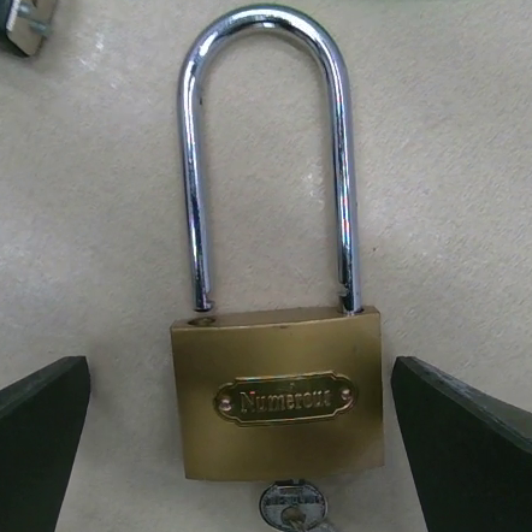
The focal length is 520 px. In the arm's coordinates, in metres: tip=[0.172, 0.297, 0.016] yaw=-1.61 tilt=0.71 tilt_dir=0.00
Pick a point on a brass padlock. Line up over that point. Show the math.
Brass padlock: pixel (277, 371)
Spot straight below the gripper: (240, 375)
Error right in the image ≈ 0.011 m
Error up in the image ≈ 0.003 m
Image right, in the arm's axes = (cos(yaw), sin(yaw)) = (cos(-1.61), sin(-1.61)) = (-0.039, -0.999)
Image up, in the arm's axes = (-sin(yaw), cos(yaw)) = (0.999, -0.039)
Move = error right * image right + error up * image up = 0.011 * (-0.039, -0.999) + 0.003 * (0.999, -0.039) = (0.003, -0.011) m
New position = tip + move = (0.172, 0.297) + (0.003, -0.011) = (0.175, 0.286) m
Distance to move = sqrt(0.003^2 + (-0.011)^2) = 0.011 m
Already lined up (within 0.02 m)? 0.011 < 0.02, so yes
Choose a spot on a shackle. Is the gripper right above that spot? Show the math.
Shackle: pixel (260, 17)
Spot straight below the gripper: (240, 375)
Error right in the image ≈ 0.005 m
Error up in the image ≈ 0.097 m
Image right, in the arm's axes = (cos(yaw), sin(yaw)) = (cos(-1.61), sin(-1.61)) = (-0.039, -0.999)
Image up, in the arm's axes = (-sin(yaw), cos(yaw)) = (0.999, -0.039)
Move = error right * image right + error up * image up = 0.005 * (-0.039, -0.999) + 0.097 * (0.999, -0.039) = (0.097, -0.009) m
New position = tip + move = (0.172, 0.297) + (0.097, -0.009) = (0.269, 0.288) m
Distance to move = sqrt(0.097^2 + (-0.009)^2) = 0.097 m
Lined up (within 0.02 m)? 0.097 >= 0.02, so no
